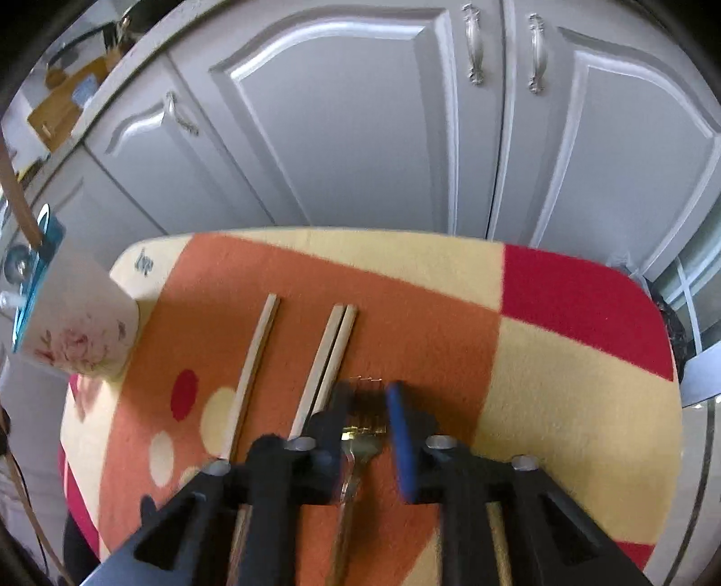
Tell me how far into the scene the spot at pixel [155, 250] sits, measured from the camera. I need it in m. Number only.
0.242
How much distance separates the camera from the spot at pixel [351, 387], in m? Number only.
0.114
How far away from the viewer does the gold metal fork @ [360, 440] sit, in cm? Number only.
11.8
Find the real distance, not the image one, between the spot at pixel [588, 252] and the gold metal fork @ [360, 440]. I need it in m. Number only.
0.545
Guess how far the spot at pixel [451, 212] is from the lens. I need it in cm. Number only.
43.8
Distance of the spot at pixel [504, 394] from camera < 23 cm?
Yes.
